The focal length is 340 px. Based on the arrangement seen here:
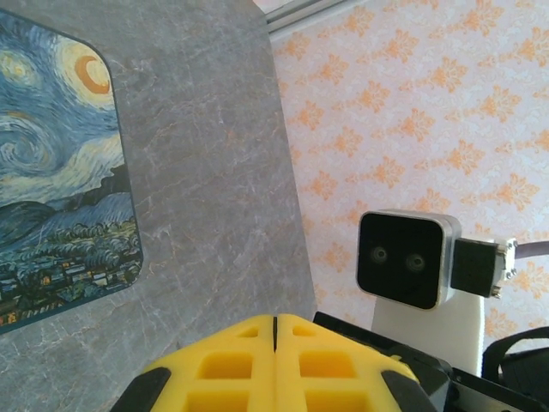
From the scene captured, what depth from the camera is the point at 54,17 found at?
24.1 centimetres

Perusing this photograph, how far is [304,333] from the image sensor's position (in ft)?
0.262

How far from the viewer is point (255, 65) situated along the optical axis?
21.51 inches

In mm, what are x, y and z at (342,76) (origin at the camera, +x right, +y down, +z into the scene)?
(137, -246, 636)

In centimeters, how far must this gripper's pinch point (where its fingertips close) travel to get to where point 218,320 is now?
27.9

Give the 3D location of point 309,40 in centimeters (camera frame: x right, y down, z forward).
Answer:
(7.6, -32.6, 65.9)

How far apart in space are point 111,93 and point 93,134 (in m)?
0.029

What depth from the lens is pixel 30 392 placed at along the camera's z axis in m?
0.191

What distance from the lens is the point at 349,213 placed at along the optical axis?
64.6 centimetres

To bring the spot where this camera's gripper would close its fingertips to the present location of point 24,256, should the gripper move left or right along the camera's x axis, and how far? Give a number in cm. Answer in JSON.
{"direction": "left", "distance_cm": 9.8}

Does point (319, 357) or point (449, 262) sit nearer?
point (319, 357)

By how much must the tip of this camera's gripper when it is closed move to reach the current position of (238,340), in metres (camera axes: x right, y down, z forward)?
(-0.008, -0.005, -0.019)

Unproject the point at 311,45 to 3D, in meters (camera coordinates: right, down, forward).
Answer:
(0.081, -0.317, 0.658)

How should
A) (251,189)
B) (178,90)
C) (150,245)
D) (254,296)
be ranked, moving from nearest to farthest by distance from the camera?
(150,245)
(178,90)
(254,296)
(251,189)

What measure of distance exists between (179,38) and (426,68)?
0.422 meters

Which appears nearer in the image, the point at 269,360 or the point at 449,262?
the point at 269,360

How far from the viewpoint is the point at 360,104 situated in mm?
625

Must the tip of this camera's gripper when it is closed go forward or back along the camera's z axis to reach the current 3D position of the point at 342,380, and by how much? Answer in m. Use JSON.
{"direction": "back", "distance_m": 0.034}

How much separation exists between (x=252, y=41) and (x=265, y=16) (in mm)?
119

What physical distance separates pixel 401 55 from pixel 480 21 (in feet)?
0.406

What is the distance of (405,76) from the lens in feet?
1.933

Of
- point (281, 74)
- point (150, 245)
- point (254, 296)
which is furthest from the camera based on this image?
point (281, 74)

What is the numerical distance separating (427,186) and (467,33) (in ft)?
0.838

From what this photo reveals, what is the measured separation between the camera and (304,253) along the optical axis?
0.601 meters

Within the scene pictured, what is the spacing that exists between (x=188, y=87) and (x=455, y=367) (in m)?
0.349

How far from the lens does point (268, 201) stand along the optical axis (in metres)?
0.509

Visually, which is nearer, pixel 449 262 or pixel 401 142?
pixel 449 262
